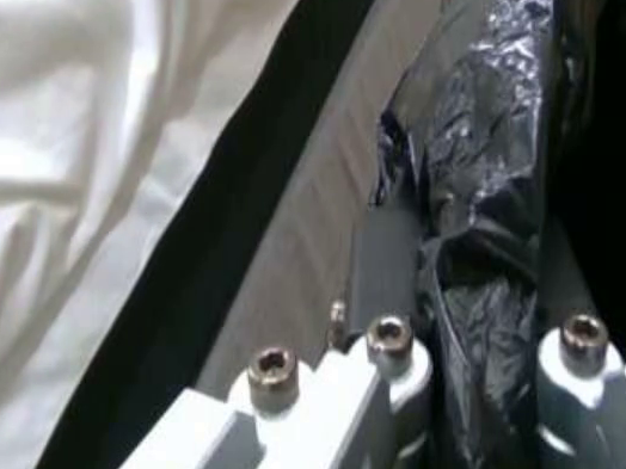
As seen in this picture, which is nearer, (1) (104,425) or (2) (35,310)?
(2) (35,310)

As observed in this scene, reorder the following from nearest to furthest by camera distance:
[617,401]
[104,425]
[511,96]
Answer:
[617,401], [511,96], [104,425]

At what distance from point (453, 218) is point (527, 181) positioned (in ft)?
0.05

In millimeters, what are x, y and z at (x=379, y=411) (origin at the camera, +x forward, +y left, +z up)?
(89, -10, -20)

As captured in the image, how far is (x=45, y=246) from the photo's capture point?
298mm

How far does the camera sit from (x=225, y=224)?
42.9 centimetres

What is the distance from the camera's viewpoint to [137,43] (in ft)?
1.08

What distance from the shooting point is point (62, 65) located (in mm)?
302

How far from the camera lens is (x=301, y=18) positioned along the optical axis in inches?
20.33

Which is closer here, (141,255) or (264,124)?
(141,255)

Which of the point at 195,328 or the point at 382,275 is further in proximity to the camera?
the point at 195,328

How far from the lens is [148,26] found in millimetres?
328

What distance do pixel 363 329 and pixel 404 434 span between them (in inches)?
0.58

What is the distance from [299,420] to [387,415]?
1.6cm

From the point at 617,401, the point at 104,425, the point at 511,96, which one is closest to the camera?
the point at 617,401

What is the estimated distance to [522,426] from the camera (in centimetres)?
9.3

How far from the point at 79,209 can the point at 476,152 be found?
0.837ft

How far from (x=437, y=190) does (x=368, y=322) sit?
24mm

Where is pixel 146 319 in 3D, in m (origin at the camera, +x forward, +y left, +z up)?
(0.365, 0.097, -0.037)

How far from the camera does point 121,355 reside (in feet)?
1.15

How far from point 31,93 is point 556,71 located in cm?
25.7

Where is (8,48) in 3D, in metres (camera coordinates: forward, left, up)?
(0.282, 0.136, 0.064)

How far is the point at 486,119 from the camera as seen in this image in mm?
107
